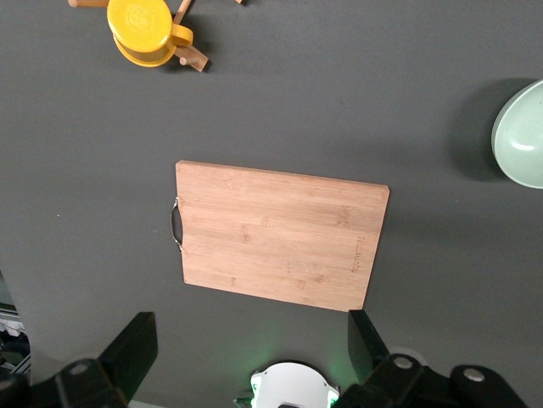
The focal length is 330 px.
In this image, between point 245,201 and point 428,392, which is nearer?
point 428,392

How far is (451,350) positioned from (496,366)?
84 mm

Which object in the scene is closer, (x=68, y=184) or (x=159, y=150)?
(x=159, y=150)

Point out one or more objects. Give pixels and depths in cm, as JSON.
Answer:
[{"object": "wooden cutting board", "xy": [279, 246], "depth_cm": 54.7}]

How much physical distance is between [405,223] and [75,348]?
2.626ft

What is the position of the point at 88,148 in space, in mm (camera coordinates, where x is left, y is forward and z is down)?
(314, 552, -100)

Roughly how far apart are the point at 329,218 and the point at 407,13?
287mm

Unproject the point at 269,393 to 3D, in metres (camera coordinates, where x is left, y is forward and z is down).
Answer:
(0.009, 0.641, 0.365)

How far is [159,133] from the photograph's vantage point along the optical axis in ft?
1.700

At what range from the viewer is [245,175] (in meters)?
0.507

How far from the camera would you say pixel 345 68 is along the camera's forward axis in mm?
432

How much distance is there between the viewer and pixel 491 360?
58.1cm

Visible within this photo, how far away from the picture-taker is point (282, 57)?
1.446 ft

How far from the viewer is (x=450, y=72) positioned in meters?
0.412

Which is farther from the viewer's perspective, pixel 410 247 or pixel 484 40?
pixel 410 247

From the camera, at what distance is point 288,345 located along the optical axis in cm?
65.1

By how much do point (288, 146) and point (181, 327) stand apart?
1.477ft

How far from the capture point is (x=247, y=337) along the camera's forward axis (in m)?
0.662
